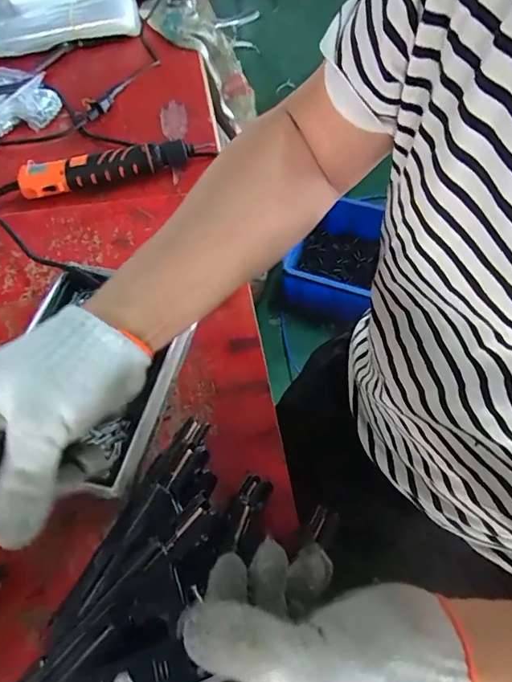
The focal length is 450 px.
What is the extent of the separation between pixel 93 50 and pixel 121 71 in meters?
0.08

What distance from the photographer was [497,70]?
0.688 feet

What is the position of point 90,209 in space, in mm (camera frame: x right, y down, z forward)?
(-220, -175, 600)

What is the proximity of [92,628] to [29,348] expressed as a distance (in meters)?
0.18

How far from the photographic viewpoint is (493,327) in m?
0.26

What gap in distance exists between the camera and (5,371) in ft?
0.83

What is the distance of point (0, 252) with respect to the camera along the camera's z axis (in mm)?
553

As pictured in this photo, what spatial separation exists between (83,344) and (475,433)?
24.6 cm

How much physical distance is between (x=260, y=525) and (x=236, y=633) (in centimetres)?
18.0

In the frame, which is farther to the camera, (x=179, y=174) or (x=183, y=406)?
(x=179, y=174)

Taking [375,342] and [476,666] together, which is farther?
[375,342]

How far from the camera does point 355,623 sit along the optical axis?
8.45 inches

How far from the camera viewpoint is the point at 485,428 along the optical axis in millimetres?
280

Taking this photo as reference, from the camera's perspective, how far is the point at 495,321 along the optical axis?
0.26 m

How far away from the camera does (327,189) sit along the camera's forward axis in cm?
38.1

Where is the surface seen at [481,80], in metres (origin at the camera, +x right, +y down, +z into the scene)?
(0.108, -0.125, 0.218)

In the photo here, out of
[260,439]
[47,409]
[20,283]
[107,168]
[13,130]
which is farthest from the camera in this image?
[13,130]

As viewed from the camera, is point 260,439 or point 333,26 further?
point 260,439

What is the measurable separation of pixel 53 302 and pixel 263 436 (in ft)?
0.86

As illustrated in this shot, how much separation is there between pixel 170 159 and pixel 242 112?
24.07 inches

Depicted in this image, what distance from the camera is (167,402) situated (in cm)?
45.5

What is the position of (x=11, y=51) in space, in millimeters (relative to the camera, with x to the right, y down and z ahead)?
(-423, -501, 782)

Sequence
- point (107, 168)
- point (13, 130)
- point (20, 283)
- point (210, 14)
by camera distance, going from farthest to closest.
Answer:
point (210, 14) > point (13, 130) > point (107, 168) > point (20, 283)
